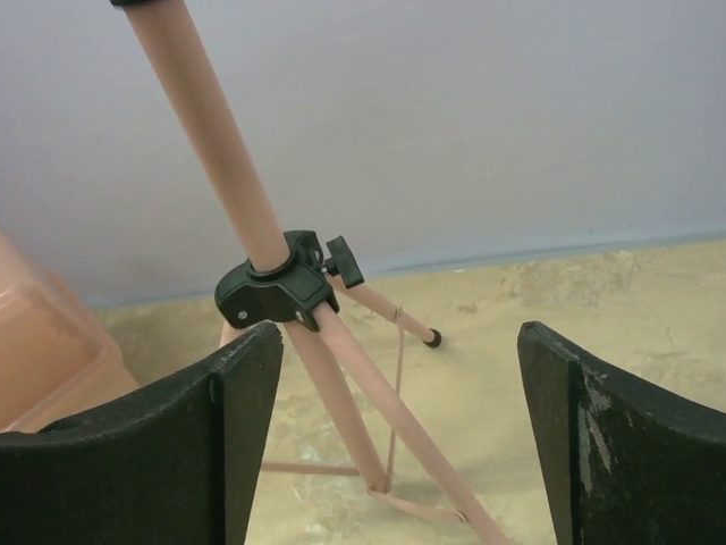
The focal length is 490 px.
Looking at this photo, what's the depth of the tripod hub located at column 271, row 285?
0.238 metres
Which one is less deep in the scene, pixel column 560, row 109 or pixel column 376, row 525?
Pixel column 376, row 525
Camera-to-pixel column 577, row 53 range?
0.478 metres
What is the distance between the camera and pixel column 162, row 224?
0.660 metres
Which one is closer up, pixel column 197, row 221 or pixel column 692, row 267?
Pixel column 692, row 267
